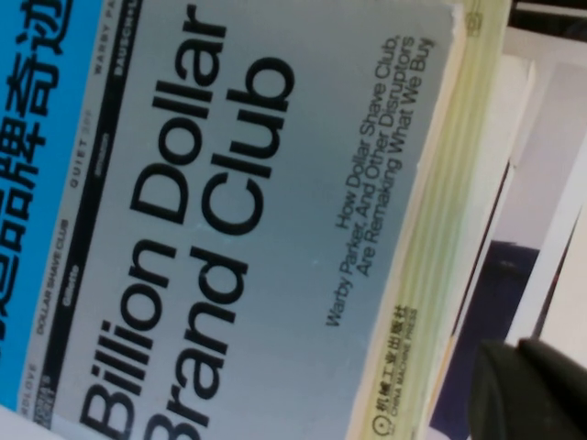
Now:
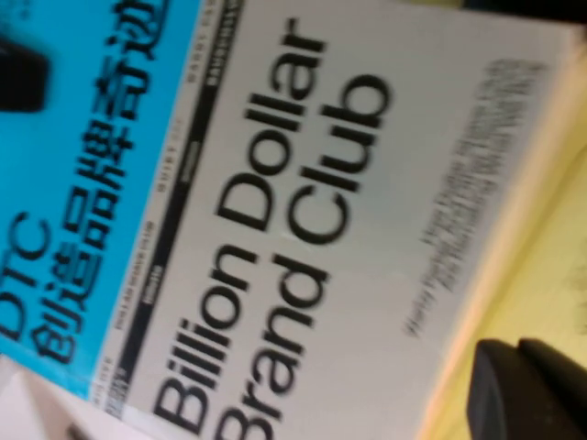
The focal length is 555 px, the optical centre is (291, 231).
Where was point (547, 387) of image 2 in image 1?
on the gripper
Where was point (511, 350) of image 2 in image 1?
on the gripper
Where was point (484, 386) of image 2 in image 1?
on the gripper
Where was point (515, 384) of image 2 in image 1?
on the gripper
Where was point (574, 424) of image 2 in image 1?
on the gripper
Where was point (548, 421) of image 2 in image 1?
on the gripper
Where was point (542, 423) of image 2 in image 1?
on the gripper
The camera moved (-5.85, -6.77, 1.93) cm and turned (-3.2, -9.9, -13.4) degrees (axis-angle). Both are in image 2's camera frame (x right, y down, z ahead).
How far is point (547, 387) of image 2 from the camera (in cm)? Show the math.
Same point in image 1: it moves with the camera, so can't triangulate
Depth: about 9.5 cm
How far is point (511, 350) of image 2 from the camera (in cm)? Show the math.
Same point in image 1: it moves with the camera, so can't triangulate
Depth: about 10.8 cm
